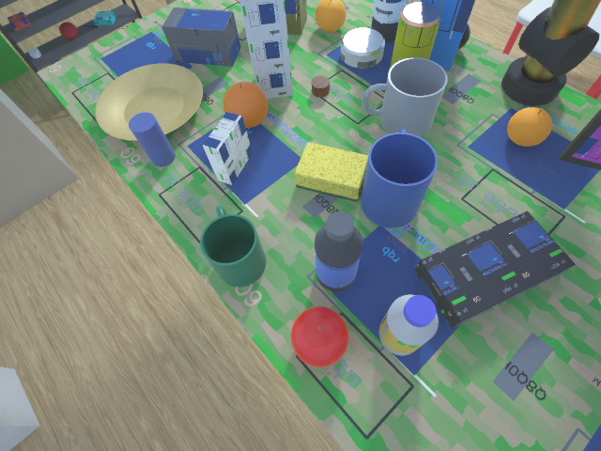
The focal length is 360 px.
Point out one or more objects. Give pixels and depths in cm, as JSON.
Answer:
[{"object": "bottle", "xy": [408, 324], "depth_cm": 37.3}, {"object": "mug", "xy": [401, 167], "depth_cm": 54.2}, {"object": "box", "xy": [202, 36], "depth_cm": 68.7}]

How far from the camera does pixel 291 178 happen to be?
0.59m

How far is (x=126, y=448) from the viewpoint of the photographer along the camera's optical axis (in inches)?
47.58

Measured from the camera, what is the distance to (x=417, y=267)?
49.0cm

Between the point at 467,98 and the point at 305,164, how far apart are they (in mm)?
342

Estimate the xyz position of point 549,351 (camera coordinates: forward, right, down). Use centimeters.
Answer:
(44.5, 30.8, 15.6)

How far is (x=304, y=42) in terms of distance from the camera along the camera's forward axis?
760 mm

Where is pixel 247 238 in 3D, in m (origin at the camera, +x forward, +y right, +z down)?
(0.525, -0.077, 0.018)

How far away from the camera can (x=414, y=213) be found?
1.723 feet

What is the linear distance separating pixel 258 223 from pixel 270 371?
0.91m

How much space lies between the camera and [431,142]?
2.010 ft

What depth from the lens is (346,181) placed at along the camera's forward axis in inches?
21.20

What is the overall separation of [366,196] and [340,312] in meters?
0.17

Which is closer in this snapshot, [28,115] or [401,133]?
[401,133]

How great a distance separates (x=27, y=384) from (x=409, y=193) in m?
1.57

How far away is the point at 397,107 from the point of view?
57.0 centimetres

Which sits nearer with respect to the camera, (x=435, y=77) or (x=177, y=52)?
(x=435, y=77)

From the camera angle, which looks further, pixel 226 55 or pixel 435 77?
pixel 226 55
